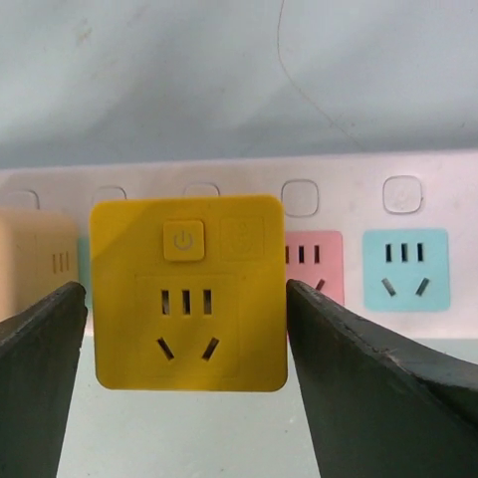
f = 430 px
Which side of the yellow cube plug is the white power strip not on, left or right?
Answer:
Left.
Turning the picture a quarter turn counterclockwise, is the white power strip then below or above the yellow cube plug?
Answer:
Above.
